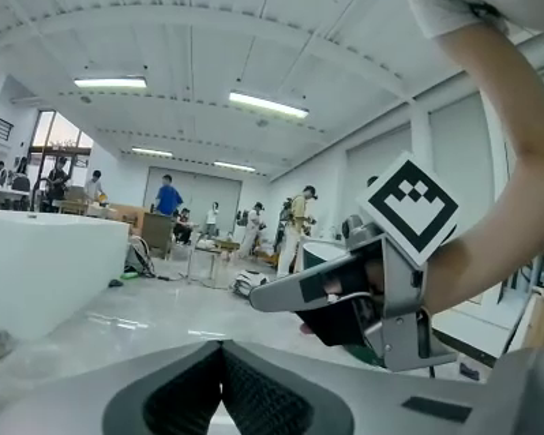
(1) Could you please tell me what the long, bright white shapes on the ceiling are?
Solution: They are ceiling lights that are switched on.
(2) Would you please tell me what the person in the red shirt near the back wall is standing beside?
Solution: The shirt is actually blue, not red.
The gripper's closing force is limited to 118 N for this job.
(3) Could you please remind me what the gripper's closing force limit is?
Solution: It is 118 N.
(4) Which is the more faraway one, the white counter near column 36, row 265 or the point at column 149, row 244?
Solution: The point at column 149, row 244
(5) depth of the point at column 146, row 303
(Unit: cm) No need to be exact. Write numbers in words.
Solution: One hundred twenty-nine centimetres
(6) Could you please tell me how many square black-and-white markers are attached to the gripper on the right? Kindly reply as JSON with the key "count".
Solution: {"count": 1}
